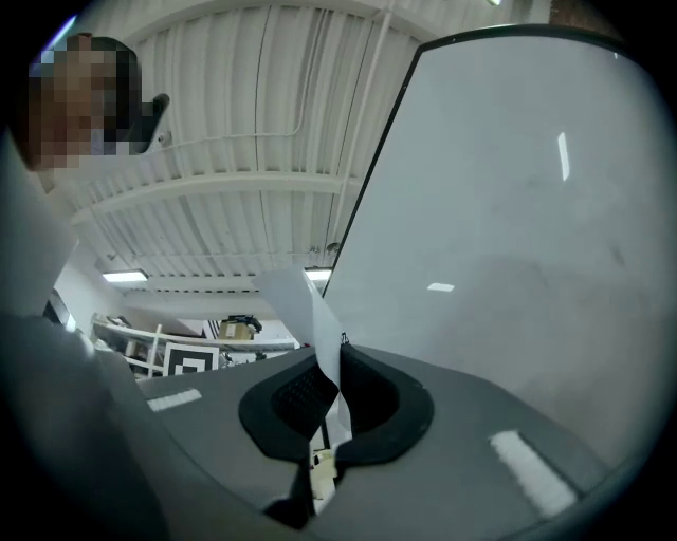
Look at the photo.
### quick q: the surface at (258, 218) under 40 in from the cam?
Nope

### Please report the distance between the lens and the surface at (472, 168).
114 mm

